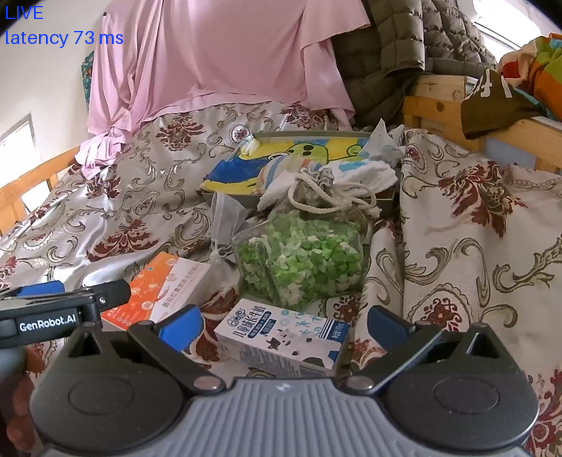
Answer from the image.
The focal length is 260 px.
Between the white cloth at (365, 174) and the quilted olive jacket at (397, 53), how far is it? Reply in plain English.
About 43 cm apart.

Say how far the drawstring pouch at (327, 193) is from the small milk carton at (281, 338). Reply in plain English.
Somewhere around 17 cm.

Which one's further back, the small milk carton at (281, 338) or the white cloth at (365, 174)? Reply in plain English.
The white cloth is deeper.

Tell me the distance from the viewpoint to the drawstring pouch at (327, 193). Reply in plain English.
Roughly 29 cm from the viewpoint.

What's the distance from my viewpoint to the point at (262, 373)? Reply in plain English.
Depth: 21 cm.

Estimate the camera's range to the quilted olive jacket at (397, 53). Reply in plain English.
Maybe 48 cm.

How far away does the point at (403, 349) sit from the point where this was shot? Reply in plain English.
I'd estimate 7 cm.

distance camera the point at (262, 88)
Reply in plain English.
Somewhere near 91 cm.

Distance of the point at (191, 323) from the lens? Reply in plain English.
Somewhere near 11 cm.

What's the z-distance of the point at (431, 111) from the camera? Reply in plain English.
The depth is 50 cm.

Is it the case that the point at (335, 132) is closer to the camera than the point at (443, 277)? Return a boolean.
false

